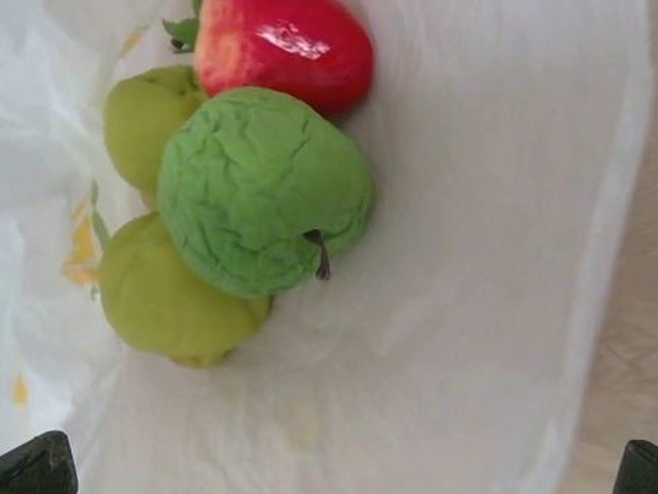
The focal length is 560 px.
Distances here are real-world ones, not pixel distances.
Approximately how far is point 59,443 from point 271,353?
167mm

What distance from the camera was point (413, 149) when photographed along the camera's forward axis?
195 millimetres

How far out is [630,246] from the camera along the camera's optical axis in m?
0.137

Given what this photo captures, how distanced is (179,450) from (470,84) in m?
0.242

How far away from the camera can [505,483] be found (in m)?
0.157

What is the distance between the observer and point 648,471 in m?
0.081

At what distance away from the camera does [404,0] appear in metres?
0.203

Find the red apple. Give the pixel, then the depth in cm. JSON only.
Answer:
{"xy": [280, 37], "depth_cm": 19.3}

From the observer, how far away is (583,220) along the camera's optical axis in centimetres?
14.7

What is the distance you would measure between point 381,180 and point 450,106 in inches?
1.45

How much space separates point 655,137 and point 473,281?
63 mm

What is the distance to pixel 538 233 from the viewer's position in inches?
6.15

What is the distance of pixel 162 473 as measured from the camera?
320mm

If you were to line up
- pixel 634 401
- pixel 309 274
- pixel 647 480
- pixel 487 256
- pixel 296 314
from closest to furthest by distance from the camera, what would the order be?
1. pixel 647 480
2. pixel 634 401
3. pixel 487 256
4. pixel 309 274
5. pixel 296 314

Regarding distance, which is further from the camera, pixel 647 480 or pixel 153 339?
pixel 153 339

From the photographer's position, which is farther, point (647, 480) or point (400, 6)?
point (400, 6)

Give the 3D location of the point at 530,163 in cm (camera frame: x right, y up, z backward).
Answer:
(5.7, 2.4, -16.0)

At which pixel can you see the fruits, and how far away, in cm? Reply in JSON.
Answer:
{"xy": [266, 187], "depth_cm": 17.3}

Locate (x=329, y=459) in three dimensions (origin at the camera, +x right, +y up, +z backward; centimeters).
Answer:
(0.0, -8.4, -21.8)
